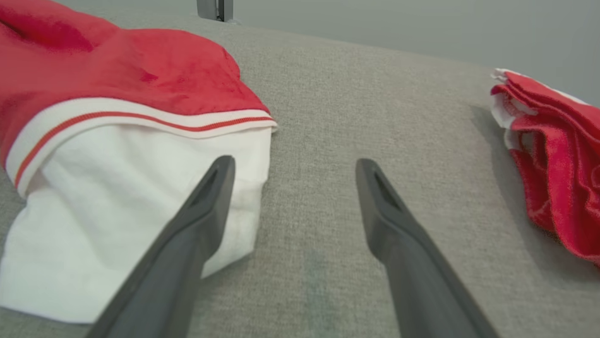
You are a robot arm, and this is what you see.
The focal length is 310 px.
In terms of distance from the camera, does the point at (270, 177) exceed the point at (188, 70)?
[a] Yes
[b] No
Answer: b
How much distance lies between the point at (270, 177) and the point at (190, 121), point to point?
[a] 0.054 metres
[b] 0.115 metres
Answer: a
Along the viewing direction, how far away is the point at (543, 229)?
[a] 0.172 metres
[b] 0.244 metres
Answer: a
